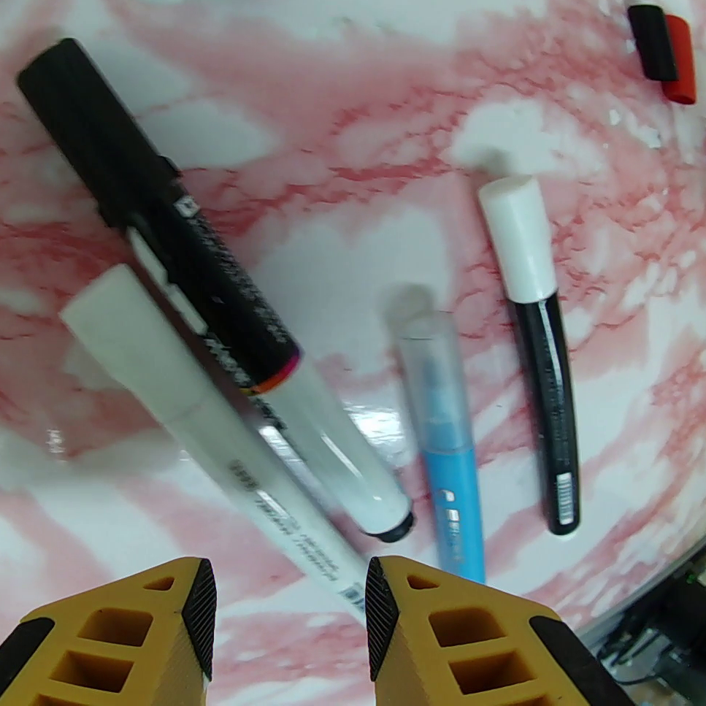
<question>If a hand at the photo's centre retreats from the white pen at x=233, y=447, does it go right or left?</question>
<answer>right</answer>
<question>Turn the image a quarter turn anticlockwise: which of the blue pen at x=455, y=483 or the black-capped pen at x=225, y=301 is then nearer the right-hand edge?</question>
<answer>the blue pen</answer>
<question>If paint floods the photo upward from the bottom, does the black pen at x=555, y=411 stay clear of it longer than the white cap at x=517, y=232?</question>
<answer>no</answer>
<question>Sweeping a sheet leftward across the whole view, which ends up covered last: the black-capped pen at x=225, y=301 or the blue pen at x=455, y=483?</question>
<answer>the black-capped pen</answer>
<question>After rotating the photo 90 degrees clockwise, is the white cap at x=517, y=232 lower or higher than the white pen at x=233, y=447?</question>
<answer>lower</answer>
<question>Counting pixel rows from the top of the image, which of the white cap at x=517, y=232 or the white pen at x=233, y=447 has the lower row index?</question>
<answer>the white cap</answer>
